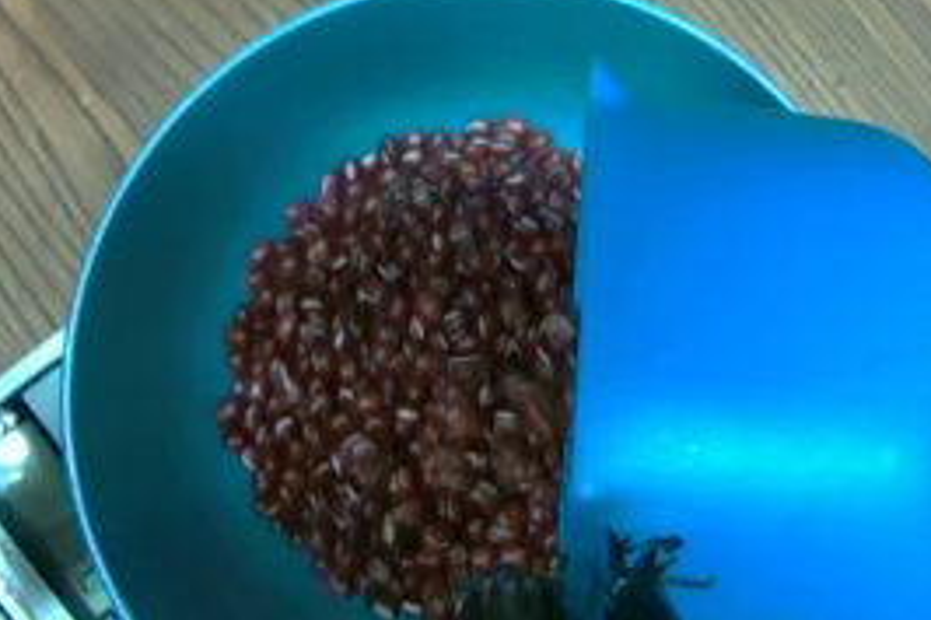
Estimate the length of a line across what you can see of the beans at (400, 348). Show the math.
Physical size ≈ 11.3 cm
Opposite edges: (370, 600), (426, 134)
Apparent size = √((426 - 370)² + (600 - 134)²) = 469 px
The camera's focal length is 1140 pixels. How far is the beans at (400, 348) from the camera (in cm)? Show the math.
Distance = focal length · physical size / apparent size = 1140 · 11.3 / 469 = 27.5 cm
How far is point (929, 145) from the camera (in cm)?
34.9
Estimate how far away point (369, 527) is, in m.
0.269
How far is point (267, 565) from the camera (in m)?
0.264
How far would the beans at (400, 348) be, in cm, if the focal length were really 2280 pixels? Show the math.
Distance = focal length · physical size / apparent size = 2280 · 11.3 / 469 = 54.9 cm
